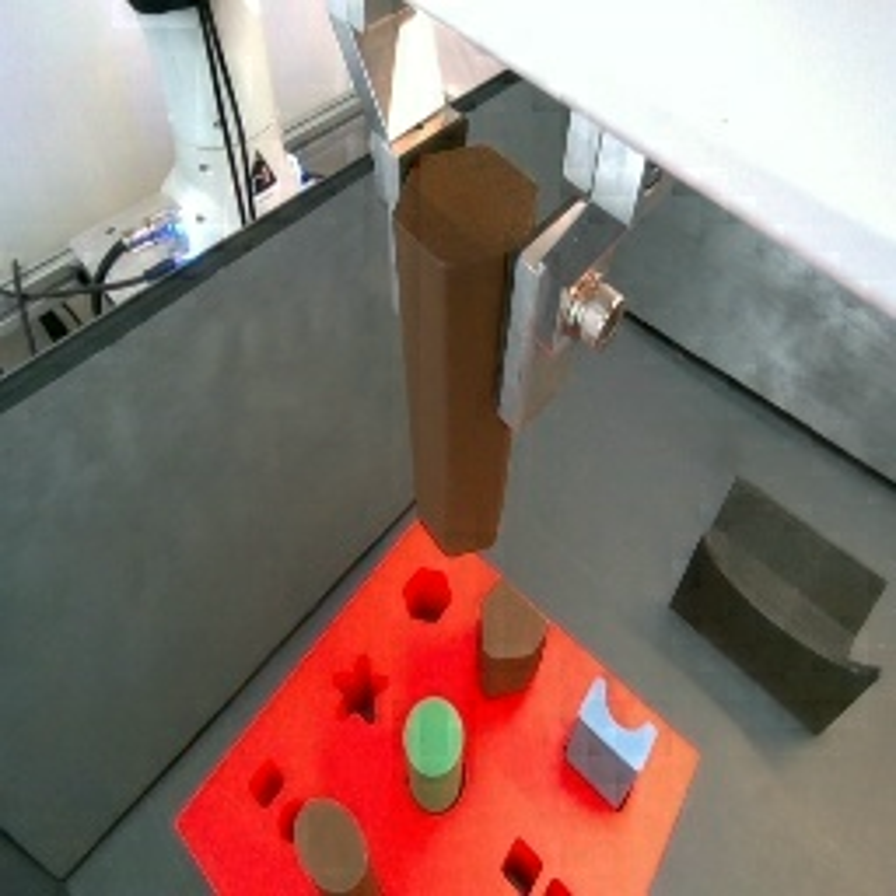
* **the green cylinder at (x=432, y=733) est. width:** 30 millimeters
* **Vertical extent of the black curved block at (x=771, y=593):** 64 millimeters
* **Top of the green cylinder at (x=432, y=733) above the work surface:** 99 millimeters
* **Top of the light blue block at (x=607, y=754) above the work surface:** 100 millimeters
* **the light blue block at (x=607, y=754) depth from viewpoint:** 302 millimeters
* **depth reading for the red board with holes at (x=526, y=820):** 322 millimeters
